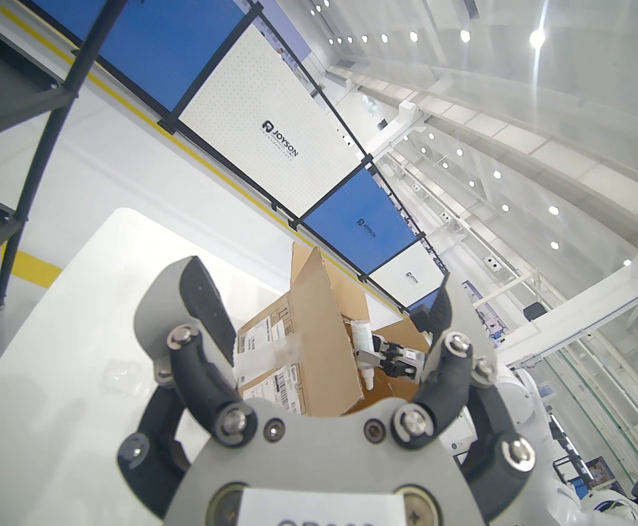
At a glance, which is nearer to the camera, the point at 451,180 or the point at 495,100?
the point at 495,100

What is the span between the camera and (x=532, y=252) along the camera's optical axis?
22.425ft

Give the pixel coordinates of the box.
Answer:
(319, 319)

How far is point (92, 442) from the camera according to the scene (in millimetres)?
244

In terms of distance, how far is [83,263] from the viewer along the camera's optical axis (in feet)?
1.129

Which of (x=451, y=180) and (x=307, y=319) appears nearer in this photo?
(x=307, y=319)

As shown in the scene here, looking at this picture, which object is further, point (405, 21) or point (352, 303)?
point (405, 21)

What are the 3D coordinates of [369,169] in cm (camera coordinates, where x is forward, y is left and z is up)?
(261.3, -49.5, 103.6)

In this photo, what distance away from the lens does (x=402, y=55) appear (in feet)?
23.480

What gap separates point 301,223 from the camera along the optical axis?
2931mm

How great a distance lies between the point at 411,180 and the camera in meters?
8.081

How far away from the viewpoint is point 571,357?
21.090 ft

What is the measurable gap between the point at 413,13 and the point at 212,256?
873.4 centimetres

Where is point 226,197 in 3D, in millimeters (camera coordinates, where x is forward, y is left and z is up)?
(2106, 882, 597)

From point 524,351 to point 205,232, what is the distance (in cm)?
731.0

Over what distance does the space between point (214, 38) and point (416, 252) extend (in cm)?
336.4

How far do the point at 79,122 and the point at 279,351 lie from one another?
188.9 cm

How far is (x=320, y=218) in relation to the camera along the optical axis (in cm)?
291.8
